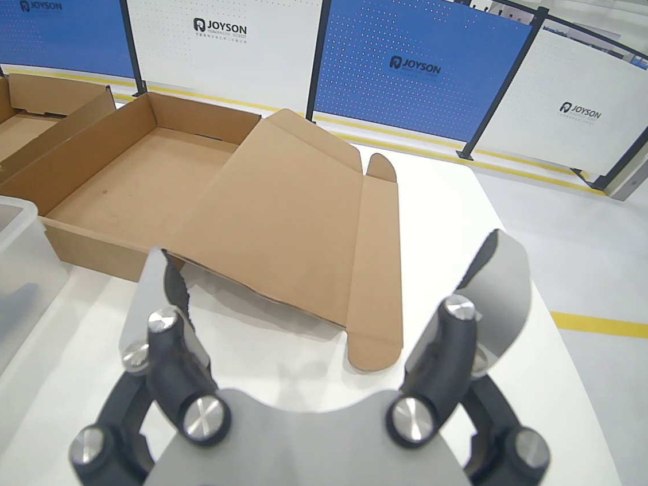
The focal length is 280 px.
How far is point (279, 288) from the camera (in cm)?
27.6
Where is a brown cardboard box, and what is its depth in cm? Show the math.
Position in the image: (272, 202)
Endpoints: (62, 143), (400, 267)
Apparent size = √((400 - 62)² + (267 - 143)²) = 360 px
Physical size ≈ 48.4 cm
Distance from the camera = focal length · physical size / apparent size = 280 · 48.4 / 360 = 37.6 cm
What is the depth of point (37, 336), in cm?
24.3
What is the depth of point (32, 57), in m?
2.167
